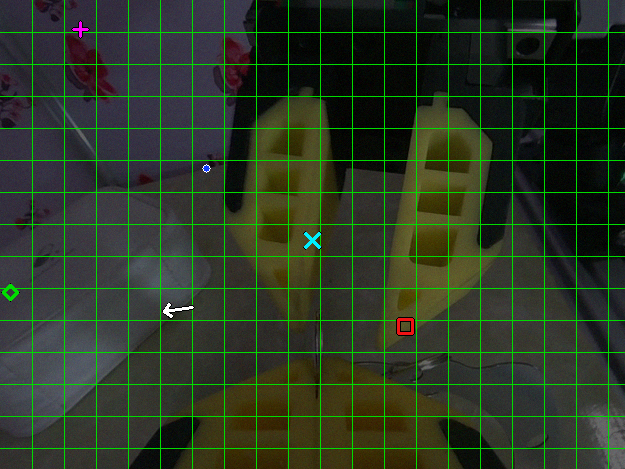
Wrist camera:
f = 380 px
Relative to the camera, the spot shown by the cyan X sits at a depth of 4 inches.
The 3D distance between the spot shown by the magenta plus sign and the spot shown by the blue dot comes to 12 inches.
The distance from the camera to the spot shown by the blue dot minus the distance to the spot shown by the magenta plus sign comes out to 6 inches.
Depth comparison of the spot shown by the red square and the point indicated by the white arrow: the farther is the point indicated by the white arrow.
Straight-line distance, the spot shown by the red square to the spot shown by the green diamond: 18 inches.
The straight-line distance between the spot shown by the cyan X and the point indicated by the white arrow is 14 inches.
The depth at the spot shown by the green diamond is 15 inches.
